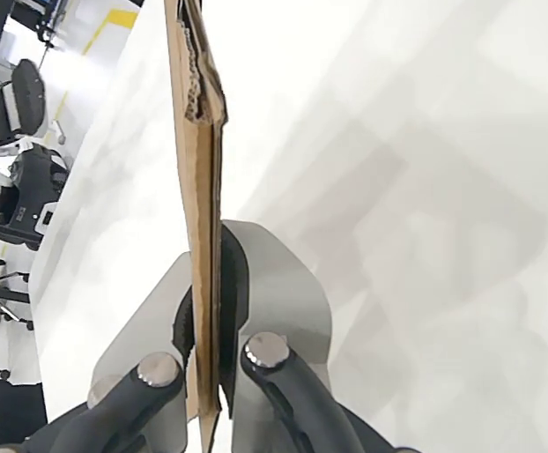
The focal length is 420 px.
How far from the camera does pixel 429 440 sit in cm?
16.4

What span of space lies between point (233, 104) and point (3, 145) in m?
0.216

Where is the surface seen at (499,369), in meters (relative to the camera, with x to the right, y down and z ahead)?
(0.076, 0.050, 0.155)

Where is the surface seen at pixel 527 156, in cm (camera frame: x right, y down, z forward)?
(9.3, -2.5, 16.8)

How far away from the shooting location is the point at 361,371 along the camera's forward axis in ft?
0.626

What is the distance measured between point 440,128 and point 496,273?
2.70 inches

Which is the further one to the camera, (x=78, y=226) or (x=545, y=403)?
(x=78, y=226)

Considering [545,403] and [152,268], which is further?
[152,268]

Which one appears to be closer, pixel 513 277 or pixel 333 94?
pixel 513 277

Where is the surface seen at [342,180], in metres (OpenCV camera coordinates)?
(0.034, -0.021, 0.229)

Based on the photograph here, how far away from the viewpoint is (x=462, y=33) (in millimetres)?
202

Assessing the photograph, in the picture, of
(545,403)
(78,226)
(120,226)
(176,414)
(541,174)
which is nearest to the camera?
(176,414)

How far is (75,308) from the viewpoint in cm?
42.3

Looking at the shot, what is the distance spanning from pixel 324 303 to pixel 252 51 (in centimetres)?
27.2

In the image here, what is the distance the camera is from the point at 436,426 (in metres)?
0.163

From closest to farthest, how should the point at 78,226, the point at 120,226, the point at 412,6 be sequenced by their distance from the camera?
the point at 412,6, the point at 120,226, the point at 78,226

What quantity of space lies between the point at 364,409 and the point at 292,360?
0.120 m

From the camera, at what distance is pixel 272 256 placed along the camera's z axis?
106mm

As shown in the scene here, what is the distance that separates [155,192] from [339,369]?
24.0cm

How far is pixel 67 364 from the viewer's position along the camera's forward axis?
40.0cm

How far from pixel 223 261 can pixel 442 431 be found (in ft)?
0.364

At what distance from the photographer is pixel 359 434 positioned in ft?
0.261

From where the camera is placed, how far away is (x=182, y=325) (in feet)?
0.313
